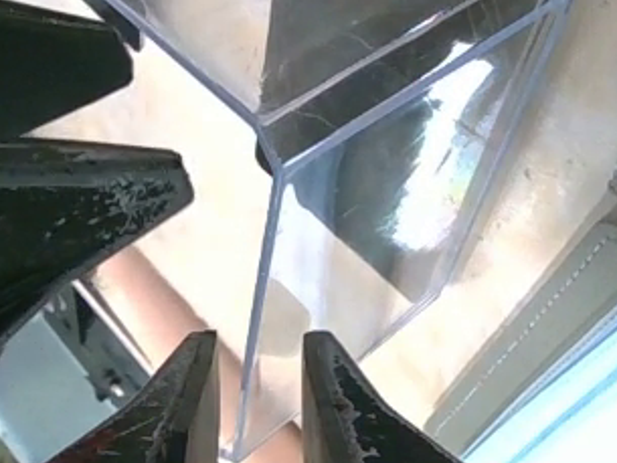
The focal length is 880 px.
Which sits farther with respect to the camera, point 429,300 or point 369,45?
point 429,300

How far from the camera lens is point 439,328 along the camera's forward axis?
207 mm

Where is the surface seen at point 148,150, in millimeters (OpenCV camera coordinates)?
(-28, -14, 150)

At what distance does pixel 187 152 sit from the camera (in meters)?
0.263

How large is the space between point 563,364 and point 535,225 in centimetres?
2.7

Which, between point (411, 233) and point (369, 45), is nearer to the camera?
point (369, 45)

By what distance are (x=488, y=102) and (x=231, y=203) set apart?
0.118 meters

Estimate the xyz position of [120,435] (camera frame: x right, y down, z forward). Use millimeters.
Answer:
(-21, 22, 95)

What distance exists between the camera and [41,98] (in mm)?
168

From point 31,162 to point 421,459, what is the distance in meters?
0.076

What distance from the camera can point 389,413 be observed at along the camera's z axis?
0.106m

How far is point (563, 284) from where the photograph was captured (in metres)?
0.167

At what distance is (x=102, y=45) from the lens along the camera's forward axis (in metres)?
0.166

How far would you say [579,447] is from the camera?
0.173 m

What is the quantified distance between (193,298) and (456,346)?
0.452 ft

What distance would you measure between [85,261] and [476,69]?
7.5 cm

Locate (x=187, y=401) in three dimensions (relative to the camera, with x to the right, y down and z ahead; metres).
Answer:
(-0.015, 0.021, 0.106)

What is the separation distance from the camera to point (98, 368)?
44.1 centimetres

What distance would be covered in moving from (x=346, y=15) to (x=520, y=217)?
2.00 inches

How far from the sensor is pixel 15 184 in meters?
0.132
